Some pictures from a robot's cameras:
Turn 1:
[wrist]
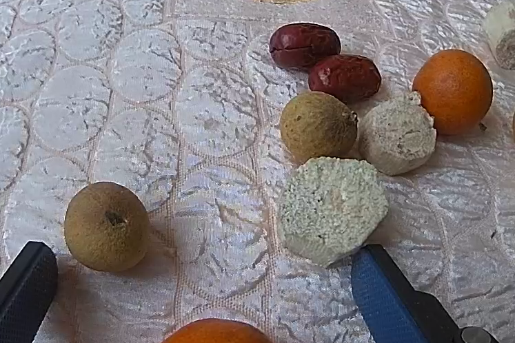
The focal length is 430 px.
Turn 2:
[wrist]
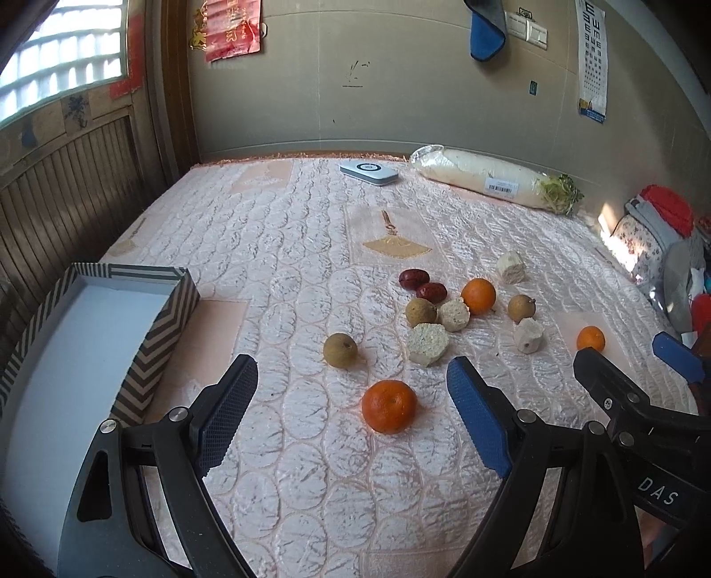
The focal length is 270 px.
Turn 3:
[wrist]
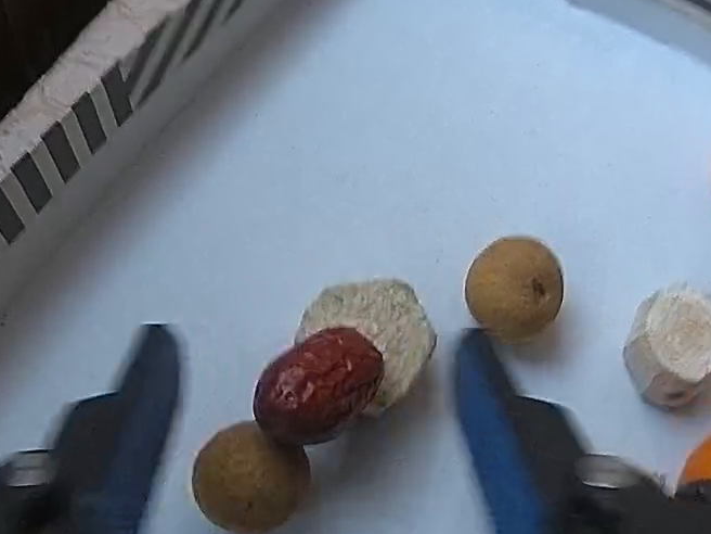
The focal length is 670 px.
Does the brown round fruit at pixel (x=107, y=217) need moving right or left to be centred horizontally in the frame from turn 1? Right
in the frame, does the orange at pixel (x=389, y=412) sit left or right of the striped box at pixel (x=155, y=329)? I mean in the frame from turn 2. Right
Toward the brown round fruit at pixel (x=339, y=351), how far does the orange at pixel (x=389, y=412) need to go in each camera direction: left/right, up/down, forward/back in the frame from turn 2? Left: 1.1 in, up: 1.1 in and forward: 1.4 in
